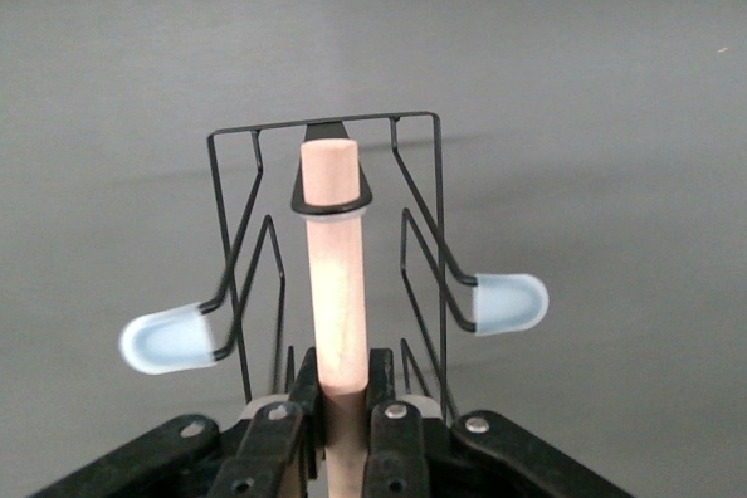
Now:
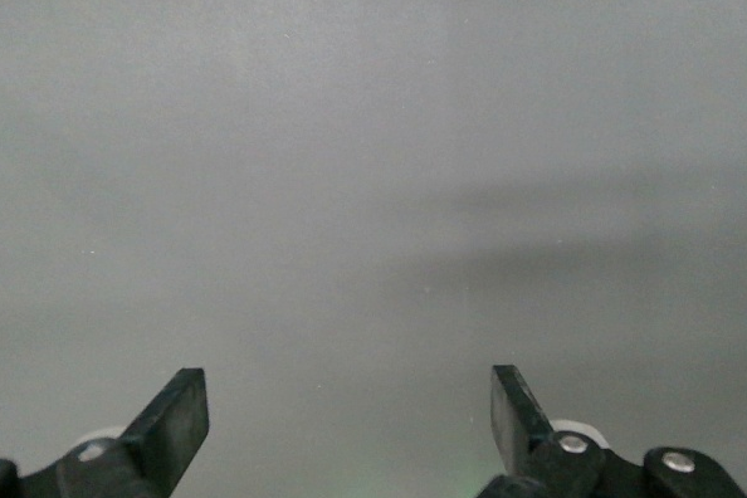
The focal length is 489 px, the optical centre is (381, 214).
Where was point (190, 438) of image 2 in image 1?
on the gripper
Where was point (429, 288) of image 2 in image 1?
hidden
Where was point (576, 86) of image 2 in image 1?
[480, 156]
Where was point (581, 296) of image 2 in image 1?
[495, 374]
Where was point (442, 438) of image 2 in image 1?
out of view
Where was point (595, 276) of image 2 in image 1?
[508, 352]
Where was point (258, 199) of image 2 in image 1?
[135, 281]
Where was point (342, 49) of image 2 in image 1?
[225, 118]
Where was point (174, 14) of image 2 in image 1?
[26, 77]
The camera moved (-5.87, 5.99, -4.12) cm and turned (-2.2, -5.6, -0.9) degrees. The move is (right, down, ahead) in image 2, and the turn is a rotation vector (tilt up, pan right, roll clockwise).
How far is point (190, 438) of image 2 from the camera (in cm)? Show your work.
In image 1: it moves with the camera, so can't triangulate
Estimated depth ≈ 13.9 cm
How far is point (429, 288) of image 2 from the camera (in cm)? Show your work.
In image 1: hidden, so can't triangulate
Estimated depth ≈ 55.8 cm
